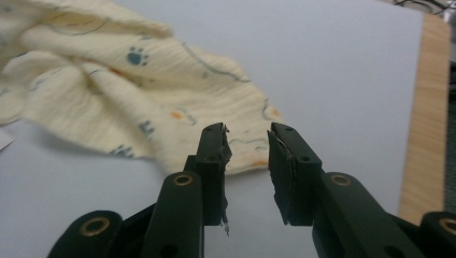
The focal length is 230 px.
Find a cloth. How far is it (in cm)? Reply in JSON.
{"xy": [126, 90], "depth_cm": 18.1}
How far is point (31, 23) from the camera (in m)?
0.196
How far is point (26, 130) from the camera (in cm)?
19.3
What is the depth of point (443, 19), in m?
0.302
